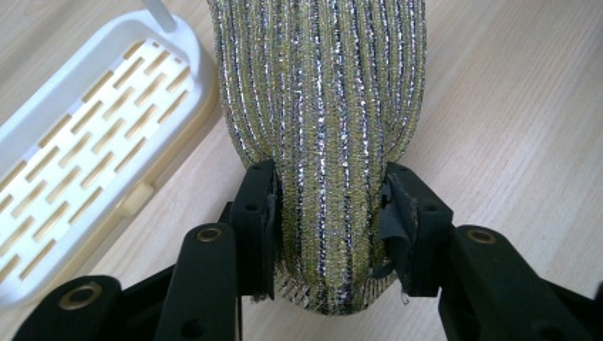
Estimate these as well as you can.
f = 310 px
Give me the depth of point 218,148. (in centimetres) 16.2 cm
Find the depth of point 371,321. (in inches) 5.3 in
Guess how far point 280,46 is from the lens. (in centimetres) 8.8 cm
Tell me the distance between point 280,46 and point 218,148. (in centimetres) 8.6 cm
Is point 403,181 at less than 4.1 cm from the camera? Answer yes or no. no
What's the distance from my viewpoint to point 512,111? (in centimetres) 15.5 cm
